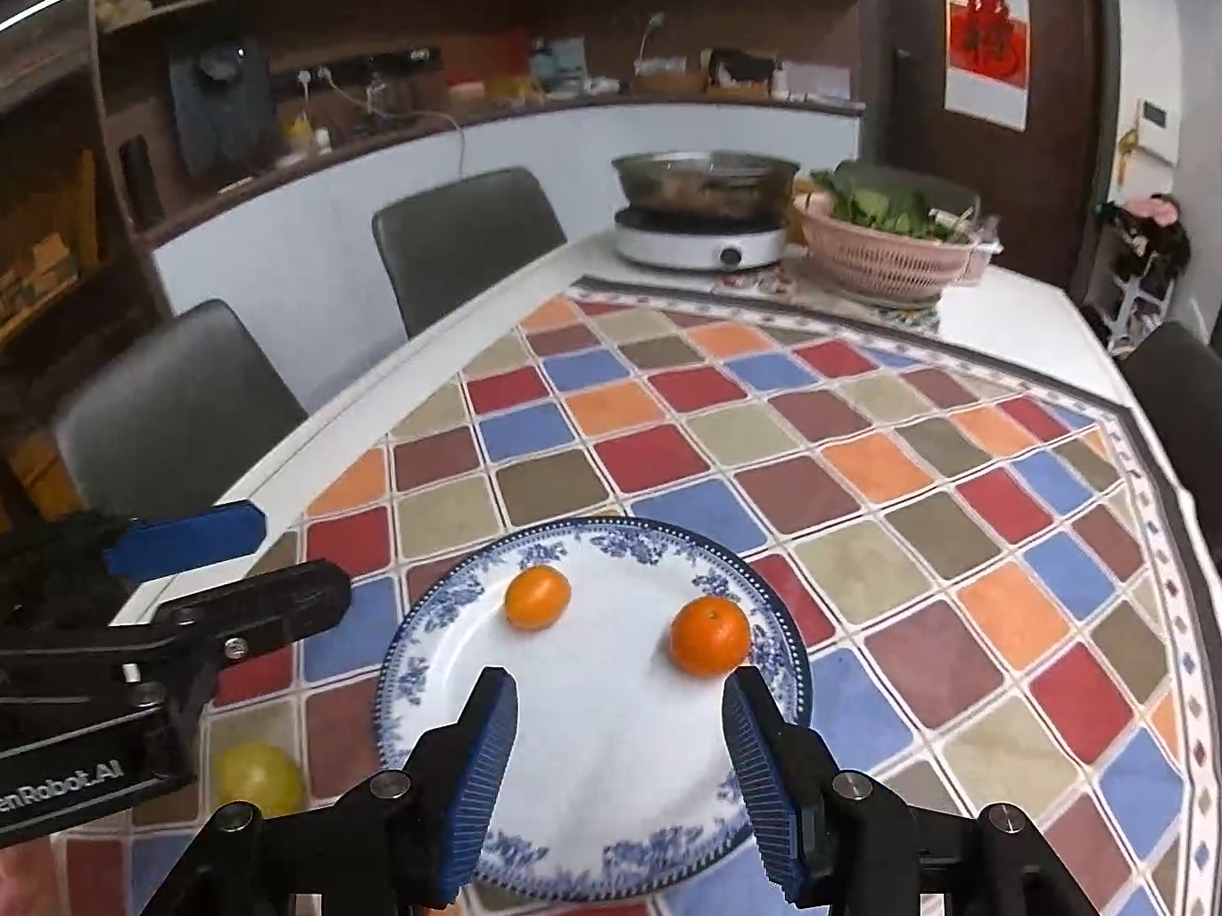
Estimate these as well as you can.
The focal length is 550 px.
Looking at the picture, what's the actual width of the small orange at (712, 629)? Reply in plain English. The small orange at (712, 629) is roughly 38 mm across.
